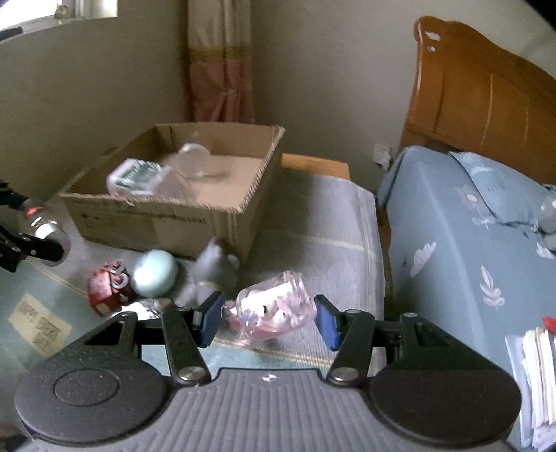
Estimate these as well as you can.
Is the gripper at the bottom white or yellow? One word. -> Black.
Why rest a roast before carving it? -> Resting lets the juices settle, so the meat stays moister when sliced.
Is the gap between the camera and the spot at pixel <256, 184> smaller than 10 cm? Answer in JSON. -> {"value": false}
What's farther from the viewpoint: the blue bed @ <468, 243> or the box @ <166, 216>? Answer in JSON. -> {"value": "blue bed"}
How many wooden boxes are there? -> There is one wooden box.
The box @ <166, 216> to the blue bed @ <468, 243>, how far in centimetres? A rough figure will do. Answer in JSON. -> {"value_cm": 63}
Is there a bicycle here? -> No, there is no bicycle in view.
